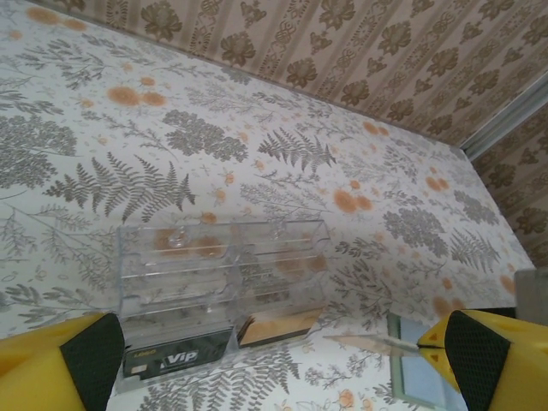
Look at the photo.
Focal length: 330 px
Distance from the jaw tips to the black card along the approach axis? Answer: about 11.4 cm
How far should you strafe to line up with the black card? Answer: left 10.3 cm
